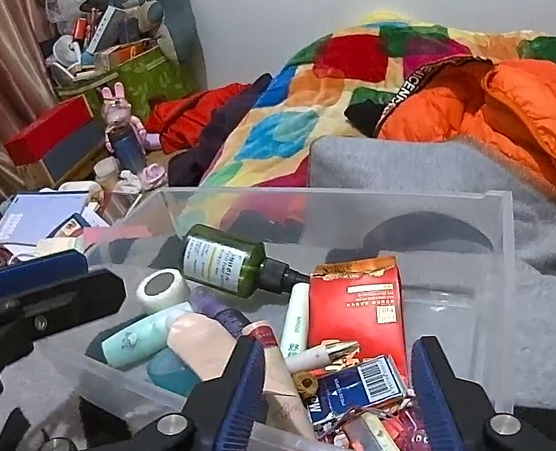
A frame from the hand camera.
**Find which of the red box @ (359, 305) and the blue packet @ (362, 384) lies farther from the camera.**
red box

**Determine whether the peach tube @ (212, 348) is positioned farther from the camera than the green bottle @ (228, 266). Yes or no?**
no

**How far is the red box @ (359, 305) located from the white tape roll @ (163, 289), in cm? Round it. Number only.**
15

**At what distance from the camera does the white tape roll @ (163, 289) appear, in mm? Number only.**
288

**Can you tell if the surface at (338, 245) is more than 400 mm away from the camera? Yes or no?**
no

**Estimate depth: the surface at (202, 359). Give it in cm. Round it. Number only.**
19

